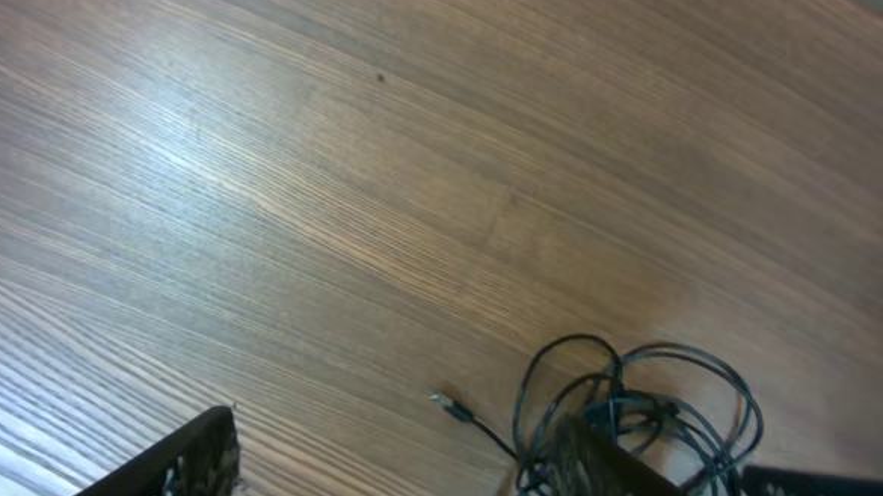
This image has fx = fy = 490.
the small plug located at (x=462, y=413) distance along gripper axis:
20 centimetres
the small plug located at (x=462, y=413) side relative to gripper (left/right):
right
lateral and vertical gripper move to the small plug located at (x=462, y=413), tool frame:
right by 4 centimetres, down by 18 centimetres
